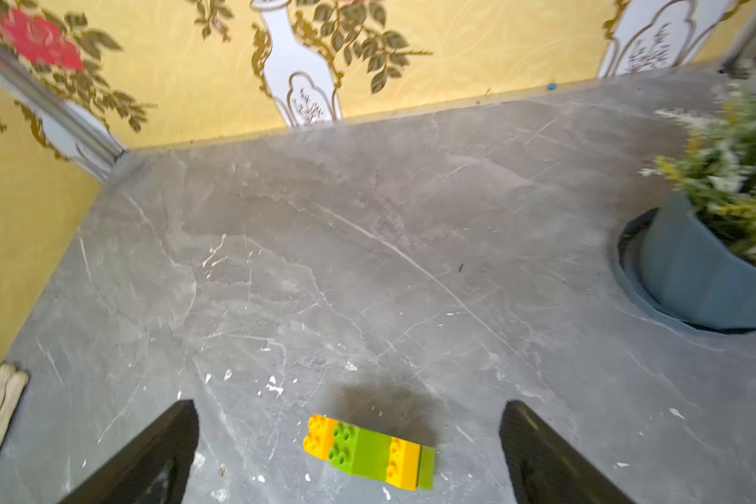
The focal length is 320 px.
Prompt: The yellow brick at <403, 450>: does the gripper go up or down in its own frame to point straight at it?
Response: Down

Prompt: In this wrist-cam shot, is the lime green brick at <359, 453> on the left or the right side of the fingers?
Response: Right

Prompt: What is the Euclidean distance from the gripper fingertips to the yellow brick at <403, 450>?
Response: 215 mm

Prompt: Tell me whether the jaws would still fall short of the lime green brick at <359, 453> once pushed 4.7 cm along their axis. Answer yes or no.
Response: Yes

